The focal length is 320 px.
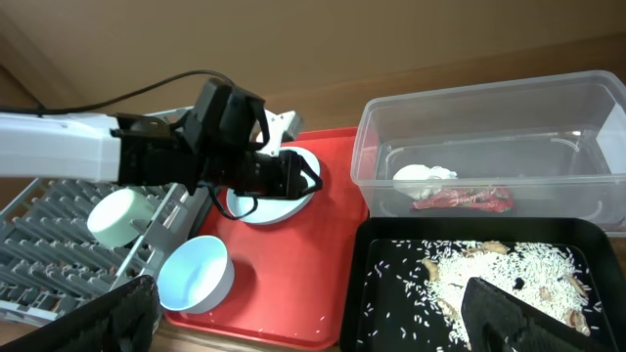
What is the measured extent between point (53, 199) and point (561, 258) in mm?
971

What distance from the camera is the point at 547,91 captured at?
432 mm

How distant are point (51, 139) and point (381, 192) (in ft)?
1.157

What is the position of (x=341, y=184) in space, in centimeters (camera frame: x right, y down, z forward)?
(5.5, 1.7, 54.9)

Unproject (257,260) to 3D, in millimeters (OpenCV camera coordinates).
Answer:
(-82, 135, 497)

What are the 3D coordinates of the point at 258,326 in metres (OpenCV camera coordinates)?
(-0.069, 0.203, 0.424)

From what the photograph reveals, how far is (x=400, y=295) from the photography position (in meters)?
0.388

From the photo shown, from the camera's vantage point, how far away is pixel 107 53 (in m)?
0.886

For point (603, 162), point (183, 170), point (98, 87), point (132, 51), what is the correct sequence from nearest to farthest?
point (183, 170) → point (603, 162) → point (132, 51) → point (98, 87)

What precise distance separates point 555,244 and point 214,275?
46.3 cm

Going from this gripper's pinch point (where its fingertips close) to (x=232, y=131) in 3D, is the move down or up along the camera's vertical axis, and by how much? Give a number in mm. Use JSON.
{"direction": "up", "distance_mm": 83}

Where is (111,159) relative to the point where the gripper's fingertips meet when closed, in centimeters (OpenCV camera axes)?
(-18.7, -4.9, 20.2)

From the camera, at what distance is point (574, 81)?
415 mm

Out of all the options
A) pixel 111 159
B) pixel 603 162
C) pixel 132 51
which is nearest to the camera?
pixel 111 159

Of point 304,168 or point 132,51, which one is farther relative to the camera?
point 132,51

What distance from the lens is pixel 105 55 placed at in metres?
0.890

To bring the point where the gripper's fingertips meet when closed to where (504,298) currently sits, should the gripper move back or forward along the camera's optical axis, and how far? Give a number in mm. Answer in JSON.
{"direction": "back", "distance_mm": 19}

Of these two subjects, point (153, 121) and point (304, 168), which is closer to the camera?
point (153, 121)

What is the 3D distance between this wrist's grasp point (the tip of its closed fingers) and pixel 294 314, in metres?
0.357

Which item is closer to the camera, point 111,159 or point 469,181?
point 111,159

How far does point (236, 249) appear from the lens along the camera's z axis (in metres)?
0.526

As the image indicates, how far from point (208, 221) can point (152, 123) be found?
0.284m

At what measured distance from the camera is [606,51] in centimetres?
55.9

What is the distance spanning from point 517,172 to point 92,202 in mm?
858

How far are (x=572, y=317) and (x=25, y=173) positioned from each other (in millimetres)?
533

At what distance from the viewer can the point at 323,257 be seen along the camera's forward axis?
46.2cm

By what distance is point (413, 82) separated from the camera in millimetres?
686
